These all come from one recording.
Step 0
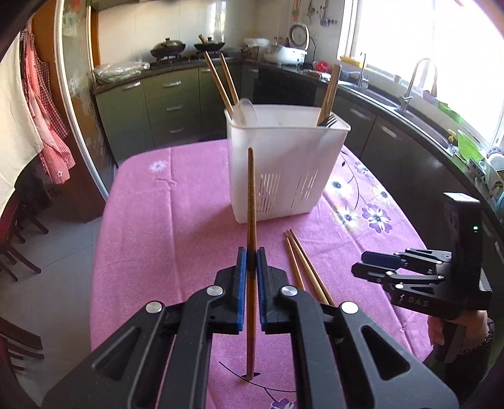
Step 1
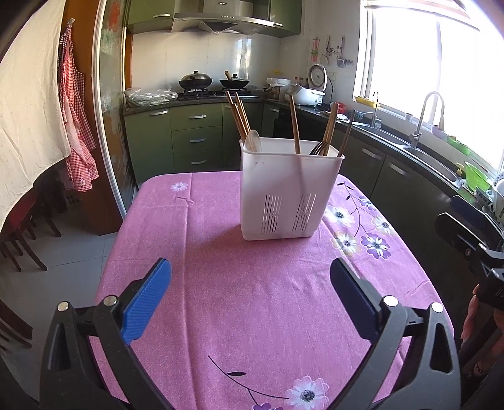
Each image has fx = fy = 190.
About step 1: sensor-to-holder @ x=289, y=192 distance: 26.8 centimetres
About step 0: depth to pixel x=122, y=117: 119.6 centimetres
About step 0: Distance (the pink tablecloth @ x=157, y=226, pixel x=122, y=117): 148.7 centimetres
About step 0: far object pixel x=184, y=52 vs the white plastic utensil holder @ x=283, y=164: Pixel x=184, y=52
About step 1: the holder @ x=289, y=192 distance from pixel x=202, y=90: 183.7 centimetres
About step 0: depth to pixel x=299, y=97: 105.2 centimetres
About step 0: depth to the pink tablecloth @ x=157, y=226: 27.6 centimetres
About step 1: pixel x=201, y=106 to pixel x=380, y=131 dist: 143.2 centimetres
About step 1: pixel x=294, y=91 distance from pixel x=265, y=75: 91.5 centimetres
